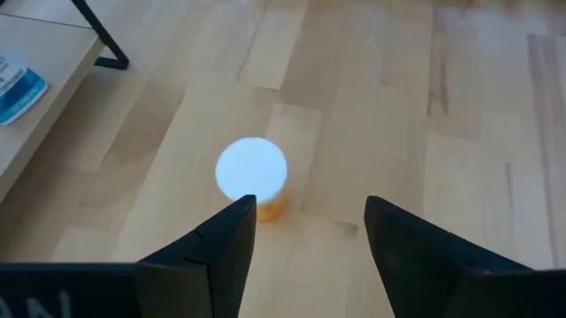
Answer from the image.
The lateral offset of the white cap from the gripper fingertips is 3 cm to the left.
